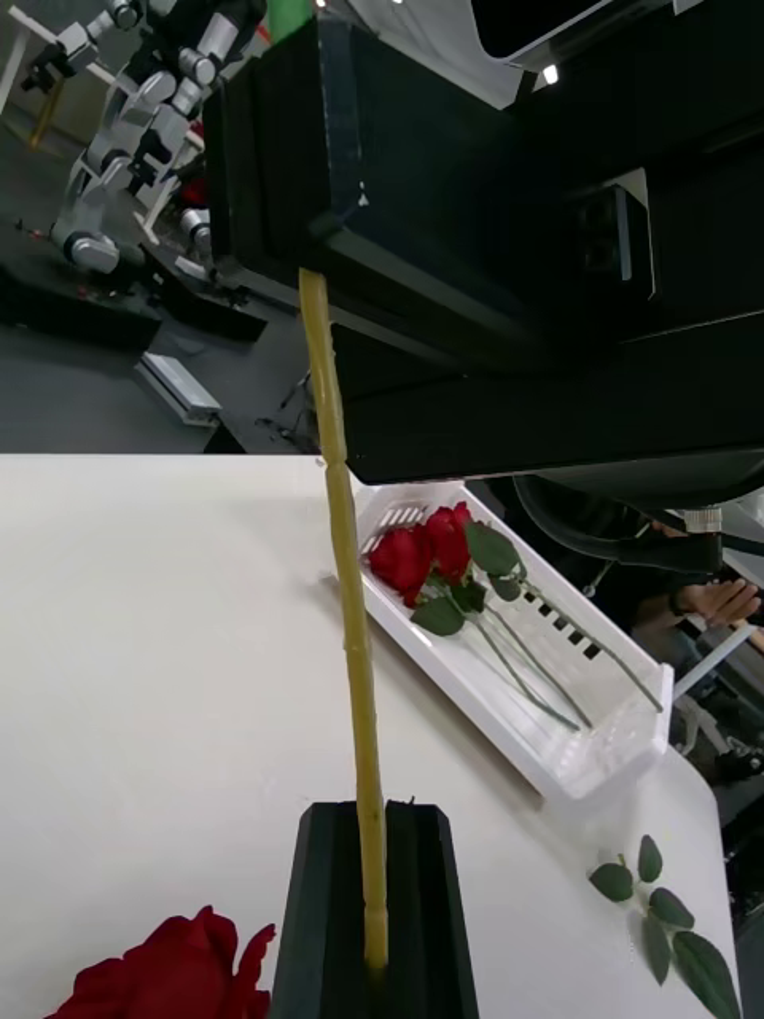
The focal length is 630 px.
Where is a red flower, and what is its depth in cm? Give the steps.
Location: (405, 561)
Edge pixels: (386, 583), (429, 538)
Span in the image = √((429 - 386)² + (583 - 538)²) = 62 px
Real span ≈ 7.0 cm
Distance from the camera = focal length × real span / span in the image = 630 × 7.0 / 62 = 71.1 cm
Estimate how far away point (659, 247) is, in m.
0.10
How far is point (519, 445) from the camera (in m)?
0.11
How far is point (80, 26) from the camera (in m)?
2.33
